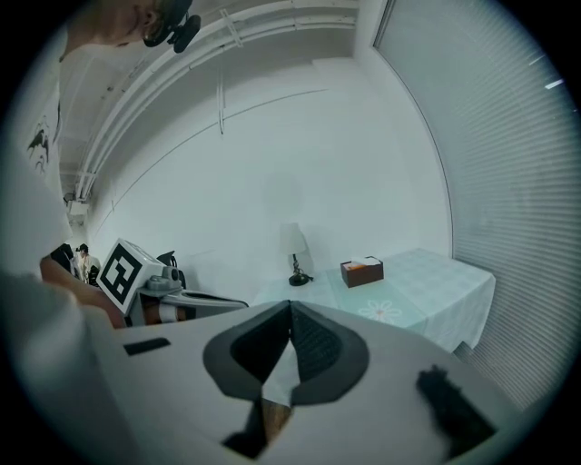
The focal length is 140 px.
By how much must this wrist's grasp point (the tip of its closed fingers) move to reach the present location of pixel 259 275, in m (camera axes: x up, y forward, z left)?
(-0.277, 0.875, 0.233)

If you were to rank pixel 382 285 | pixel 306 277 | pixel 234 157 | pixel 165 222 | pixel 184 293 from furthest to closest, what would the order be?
pixel 165 222
pixel 234 157
pixel 306 277
pixel 382 285
pixel 184 293

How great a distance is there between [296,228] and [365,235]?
1.610 feet

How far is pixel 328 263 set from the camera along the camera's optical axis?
919mm

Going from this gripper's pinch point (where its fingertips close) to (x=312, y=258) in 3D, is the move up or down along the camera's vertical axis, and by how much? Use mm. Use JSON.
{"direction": "down", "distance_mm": 133}

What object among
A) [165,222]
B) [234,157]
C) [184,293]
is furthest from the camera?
[165,222]

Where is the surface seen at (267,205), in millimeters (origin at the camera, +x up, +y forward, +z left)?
(180, 941, 168)

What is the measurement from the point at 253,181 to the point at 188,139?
89.5 centimetres

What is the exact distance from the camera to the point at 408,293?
1.477ft

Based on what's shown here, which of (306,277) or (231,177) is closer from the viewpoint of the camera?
(306,277)

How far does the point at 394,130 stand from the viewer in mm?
787

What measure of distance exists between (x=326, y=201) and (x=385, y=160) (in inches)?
21.90

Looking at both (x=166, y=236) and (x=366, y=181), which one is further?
(x=166, y=236)

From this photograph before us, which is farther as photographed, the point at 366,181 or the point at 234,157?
the point at 234,157

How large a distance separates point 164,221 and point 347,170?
168.0 centimetres

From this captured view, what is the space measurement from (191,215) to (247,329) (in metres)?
1.29

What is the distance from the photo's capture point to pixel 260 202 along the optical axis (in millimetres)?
946

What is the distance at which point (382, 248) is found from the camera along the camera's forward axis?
86.8cm

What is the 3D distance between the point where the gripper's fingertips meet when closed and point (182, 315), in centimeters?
12.3

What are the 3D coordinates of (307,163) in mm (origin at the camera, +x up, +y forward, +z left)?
(468, 891, -110)

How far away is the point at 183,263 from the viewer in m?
1.07

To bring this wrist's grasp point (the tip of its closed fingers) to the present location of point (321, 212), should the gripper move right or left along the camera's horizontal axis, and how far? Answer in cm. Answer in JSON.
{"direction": "right", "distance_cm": 21.1}

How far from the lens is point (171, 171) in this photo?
3.382ft

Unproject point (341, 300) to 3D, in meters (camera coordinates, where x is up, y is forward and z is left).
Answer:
(-0.316, 0.571, -0.231)

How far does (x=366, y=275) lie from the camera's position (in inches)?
24.83

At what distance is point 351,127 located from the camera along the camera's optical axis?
2.731ft

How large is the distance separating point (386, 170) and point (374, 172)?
10.1 cm
